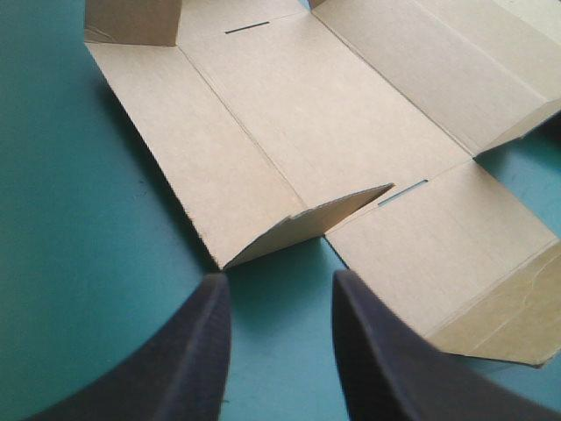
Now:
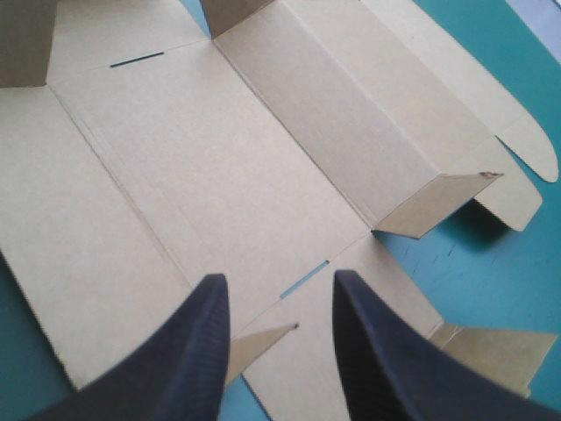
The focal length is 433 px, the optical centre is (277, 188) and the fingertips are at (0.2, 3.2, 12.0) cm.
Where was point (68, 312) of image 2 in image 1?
[195, 187]
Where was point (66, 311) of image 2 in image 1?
[192, 186]
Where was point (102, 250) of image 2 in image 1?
[220, 153]
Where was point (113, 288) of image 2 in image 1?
[230, 178]
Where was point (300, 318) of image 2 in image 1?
[398, 222]
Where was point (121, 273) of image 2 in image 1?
[236, 170]
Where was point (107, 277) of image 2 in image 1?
[225, 170]
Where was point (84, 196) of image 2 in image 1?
[206, 117]
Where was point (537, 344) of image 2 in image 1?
out of view
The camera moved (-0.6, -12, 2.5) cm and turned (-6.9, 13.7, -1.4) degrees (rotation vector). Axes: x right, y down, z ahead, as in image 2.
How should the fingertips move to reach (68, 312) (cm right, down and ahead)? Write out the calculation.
In image 1: (195, 187)
Lens distortion: small
Corrected for the turn = (195, 187) rotated by (6.9, -13.7, 1.4) degrees = (80, 129)
Parallax in y = 129 - 312 = -183 px
Pixels from centre = 129 - 188 = -59 px
Depth = (focal length * move down - pixels from centre * move ahead) / parallax = (433 * (-12) - (-59) * 2.5) / (-183) = (-5196 - (-147.5)) / (-183) = -5048.5 / (-183) = 27.6 cm
Right of the camera ~ -13.1 cm
Down from the camera ~ 7.8 cm
Offset = (right, down, depth) - fingertips = (-13.1, 7.8, 27.6) - (0.2, 3.2, 12.0) = (-13.3, 4.6, 15.6) cm
Would the fingertips close on that exact spot? no
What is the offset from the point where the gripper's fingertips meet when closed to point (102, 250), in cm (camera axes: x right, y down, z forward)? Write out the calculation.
In image 1: (220, 153)
Lens distortion: small
Corrected for the turn = (220, 153) rotated by (6.9, -13.7, 1.4) degrees = (108, 93)
Parallax in y = 93 - 250 = -157 px
Pixels from centre = 93 - 188 = -95 px
Depth = (focal length * move down - pixels from centre * move ahead) / parallax = (433 * (-12) - (-95) * 2.5) / (-157) = (-5196 - (-237.5)) / (-157) = -4958.5 / (-157) = 31.6 cm
Right of the camera = (x - centre x) * depth / focal length = (102 - 277) * 31.6 / 433 = -12.8 cm
Down from the camera = (y - centre y) * depth / focal length = (250 - 188) * 31.6 / 433 = 4.5 cm
Offset = (right, down, depth) - fingertips = (-12.8, 4.5, 31.6) - (0.2, 3.2, 12.0) = (-13.0, 1.3, 19.6) cm
Would the fingertips close on that exact spot? no
